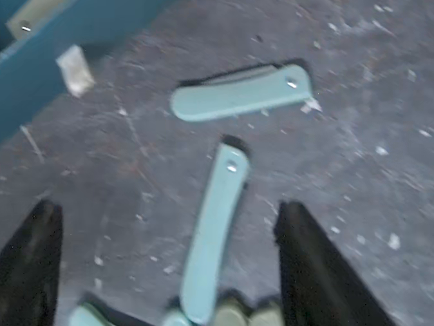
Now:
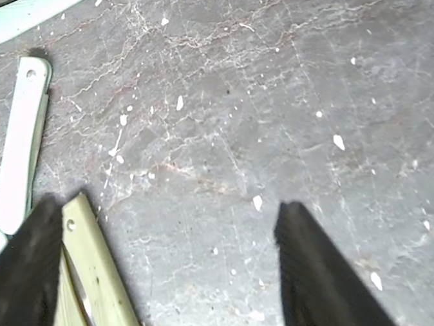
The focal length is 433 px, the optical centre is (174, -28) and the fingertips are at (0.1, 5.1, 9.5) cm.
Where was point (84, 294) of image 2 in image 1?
out of view
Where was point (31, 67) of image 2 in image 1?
[232, 158]
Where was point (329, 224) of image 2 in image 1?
out of view
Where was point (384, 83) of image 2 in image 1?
out of view
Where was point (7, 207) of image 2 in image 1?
[195, 295]
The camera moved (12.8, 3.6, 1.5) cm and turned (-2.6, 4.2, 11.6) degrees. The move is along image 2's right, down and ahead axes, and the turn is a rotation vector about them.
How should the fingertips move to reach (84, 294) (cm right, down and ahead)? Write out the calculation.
Match in image 1: out of view, so can't triangulate
Depth by eye ≈ 23.2 cm
Right of the camera ≈ -4.8 cm
Down from the camera ≈ 16.1 cm
Offset = (right, down, depth) - fingertips = (-4.8, 16.1, 23.2) - (0.1, 5.1, 9.5) = (-4.9, 11.0, 13.7) cm
Between the fingers? no
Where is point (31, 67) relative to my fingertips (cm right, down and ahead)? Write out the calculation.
Match in image 1: (232, 158)
Lens distortion: small
Without the rotation = (232, 158) rotated by (2.6, -4.2, -11.6) degrees = (233, 122)
Disparity in x = 233 - 31 = 202 px
Pixels from centre = 233 - 174 = 59 px
Depth = (focal length * move right - pixels from centre * move ahead) / disparity = (433 * 12.8 - 59 * 1.5) / 202 = (5542.4 - 88.5) / 202 = 5453.9 / 202 = 27.0 cm
Right of the camera ≈ -8.9 cm
Down from the camera ≈ 5.5 cm
Offset = (right, down, depth) - fingertips = (-8.9, 5.5, 27.0) - (0.1, 5.1, 9.5) = (-9.0, 0.4, 17.5) cm
Between the fingers? no
